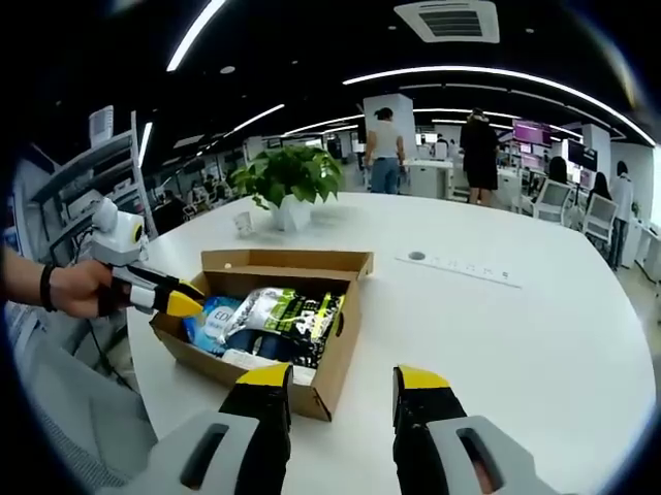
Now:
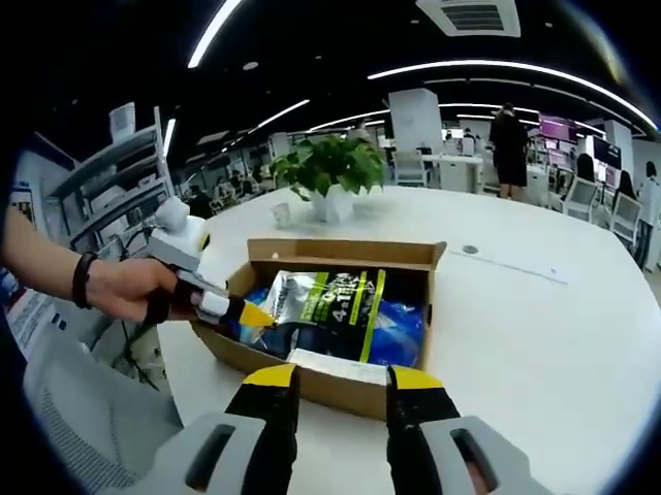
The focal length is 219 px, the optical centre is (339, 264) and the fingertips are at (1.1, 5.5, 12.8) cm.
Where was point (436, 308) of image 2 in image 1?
[370, 315]
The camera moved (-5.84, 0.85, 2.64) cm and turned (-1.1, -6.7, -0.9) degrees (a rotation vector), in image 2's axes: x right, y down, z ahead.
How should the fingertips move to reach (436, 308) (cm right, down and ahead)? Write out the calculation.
In image 1: (370, 315)
Lens distortion: too large to triangulate
Depth by eye ≈ 30.7 cm
Right of the camera ≈ 14.7 cm
Down from the camera ≈ 6.7 cm
Offset = (right, down, depth) − fingertips = (14.7, 6.7, 30.7) − (1.1, 5.5, 12.8) = (13.6, 1.2, 17.9) cm
Is that point where the fingertips would close? no
